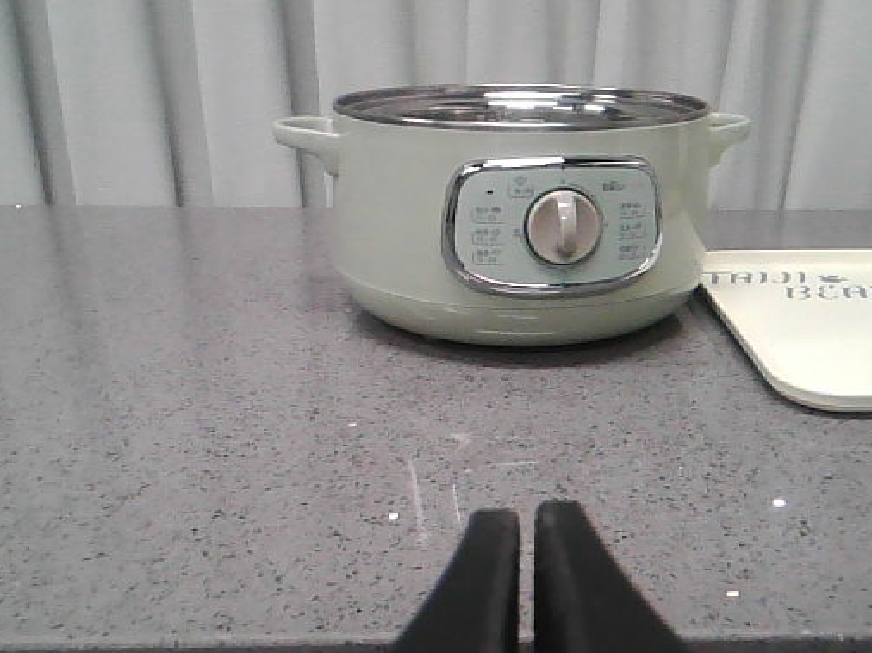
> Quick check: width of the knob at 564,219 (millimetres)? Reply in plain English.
Around 39 mm, I'd say.
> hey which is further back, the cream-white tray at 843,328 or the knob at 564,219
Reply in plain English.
I think the cream-white tray.
